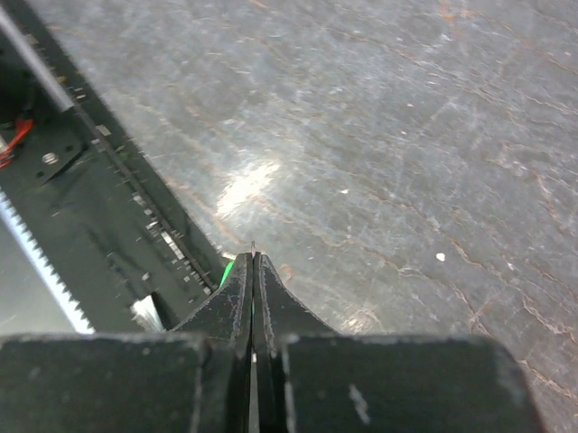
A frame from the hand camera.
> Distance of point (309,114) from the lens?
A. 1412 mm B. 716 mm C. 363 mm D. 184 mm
C
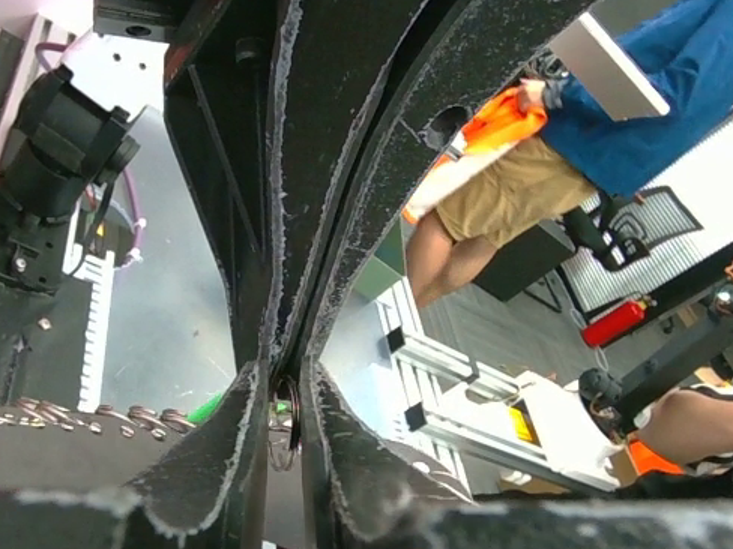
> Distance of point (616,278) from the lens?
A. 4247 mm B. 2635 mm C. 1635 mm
A
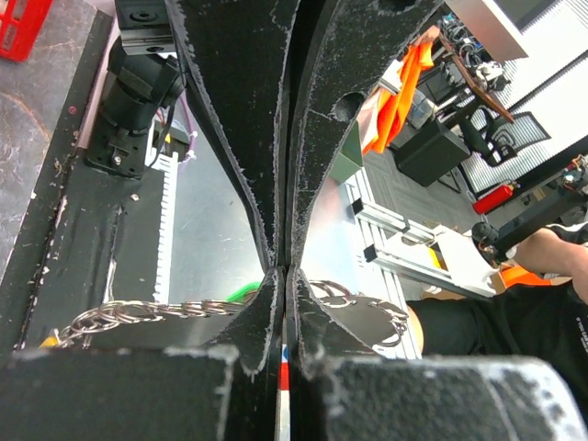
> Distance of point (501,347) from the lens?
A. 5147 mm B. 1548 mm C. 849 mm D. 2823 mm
C
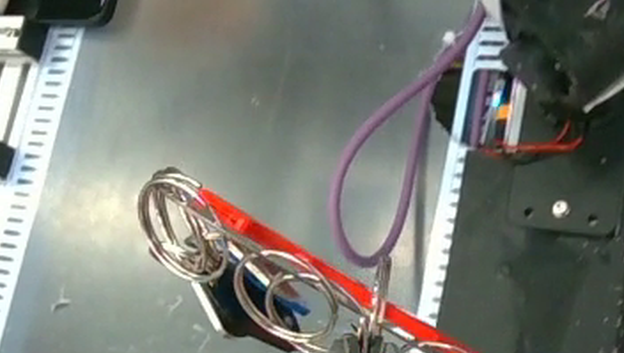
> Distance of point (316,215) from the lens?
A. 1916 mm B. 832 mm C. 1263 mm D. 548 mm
D
